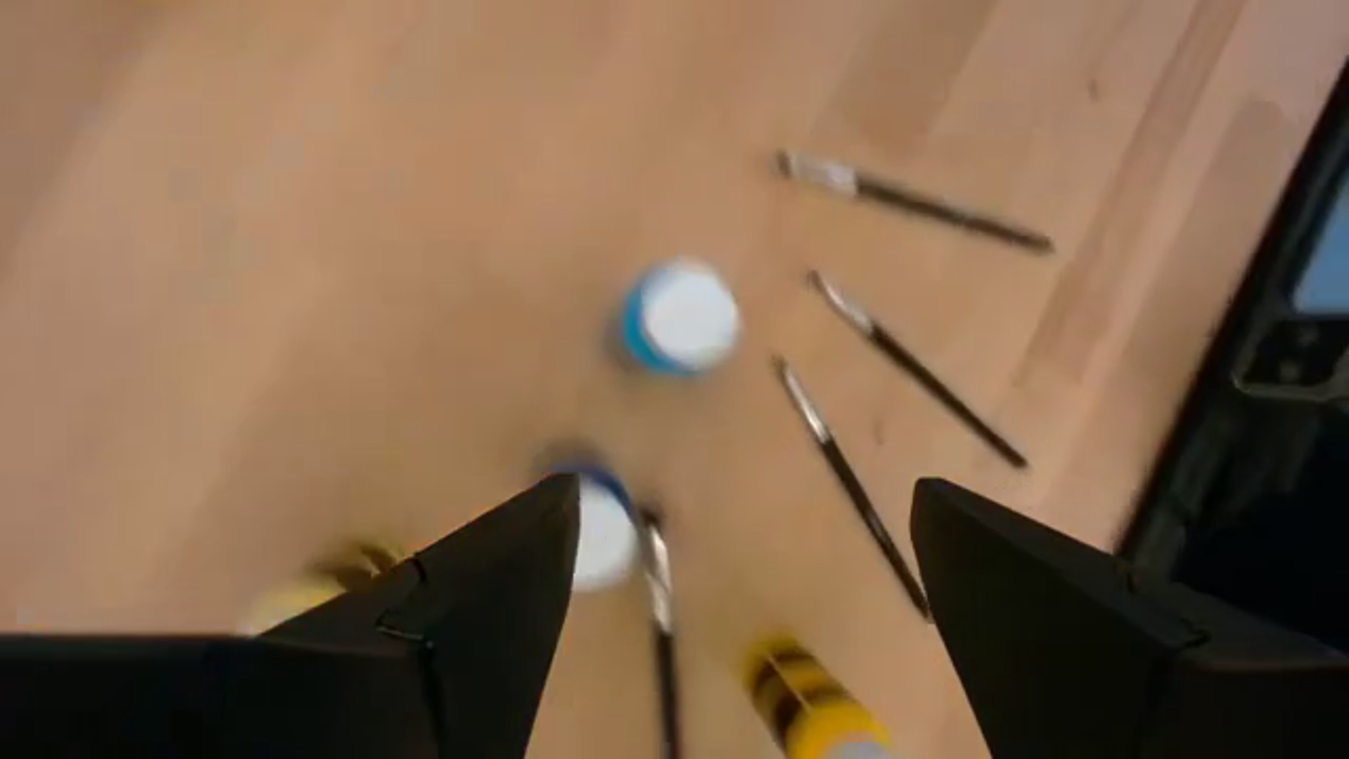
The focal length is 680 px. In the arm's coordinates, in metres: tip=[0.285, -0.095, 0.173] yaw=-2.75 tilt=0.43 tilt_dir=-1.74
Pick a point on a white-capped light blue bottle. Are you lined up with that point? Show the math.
White-capped light blue bottle: pixel (679, 317)
Where the gripper would land: (603, 437)
Error right in the picture ≈ 0.009 m
Error up in the picture ≈ 0.040 m
Picture right, in the arm's axes = (cos(yaw), sin(yaw)) = (cos(-2.75), sin(-2.75)) = (-0.924, -0.382)
Picture up, in the arm's axes = (-sin(yaw), cos(yaw)) = (0.382, -0.924)
Move = error right * picture right + error up * picture up = 0.009 * (-0.924, -0.382) + 0.040 * (0.382, -0.924) = (0.007, -0.040) m
Target = tip + move = (0.285, -0.095) + (0.007, -0.040) = (0.292, -0.135) m
Distance to move = sqrt(0.007^2 + (-0.040)^2) = 0.041 m
Lined up (within 0.02 m)? 0.041 >= 0.02, so no
